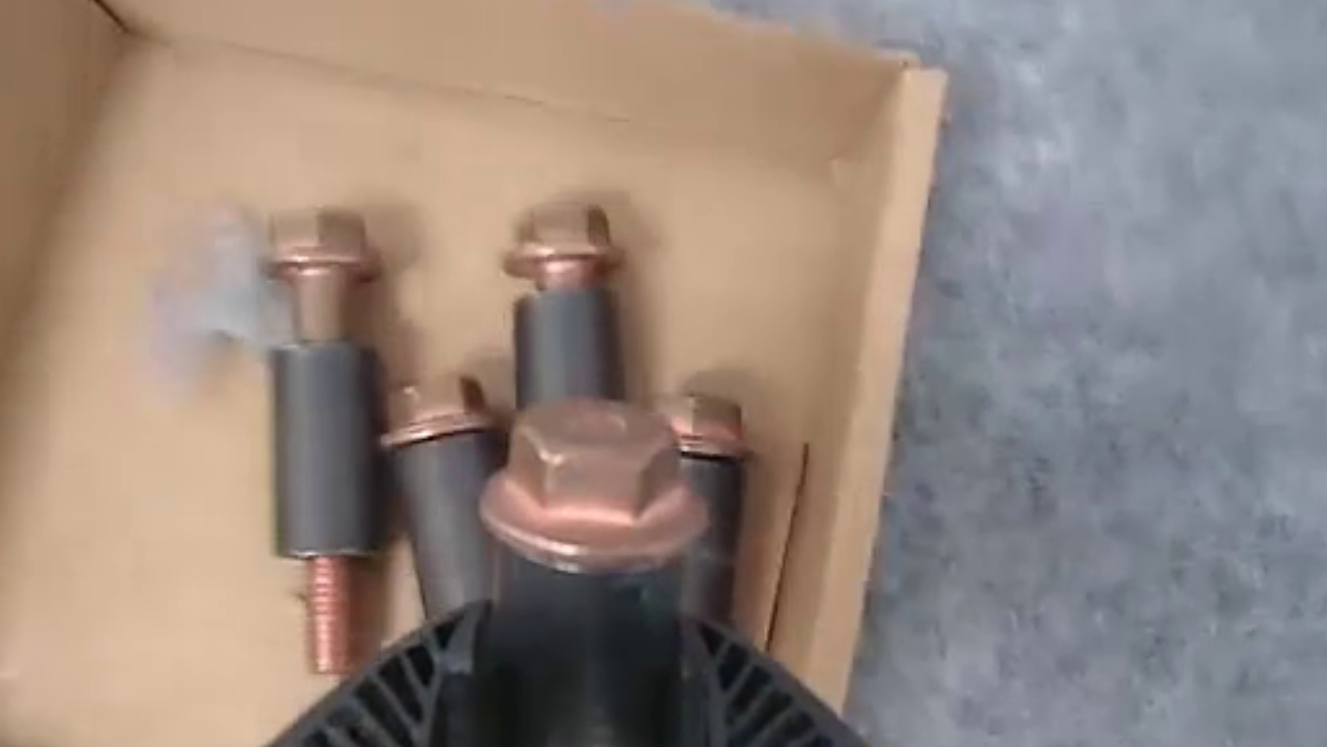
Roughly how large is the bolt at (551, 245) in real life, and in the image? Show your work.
Physical size ≈ 1.9 cm
Edge pixels: (512, 251), (610, 238)
Apparent size = √((610 − 512)² + (251 − 238)²) = 99 px
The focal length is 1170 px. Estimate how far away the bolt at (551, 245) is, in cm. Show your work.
Distance from the camera = focal length × physical size ÷ apparent size = 1170 × 1.9 ÷ 99 = 22.5 cm
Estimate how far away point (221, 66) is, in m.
0.243
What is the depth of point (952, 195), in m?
0.226
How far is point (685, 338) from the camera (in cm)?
22.8
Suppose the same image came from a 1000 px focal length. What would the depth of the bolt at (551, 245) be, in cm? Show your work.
Distance from the camera = focal length × physical size ÷ apparent size = 1000 × 1.9 ÷ 99 = 19.2 cm
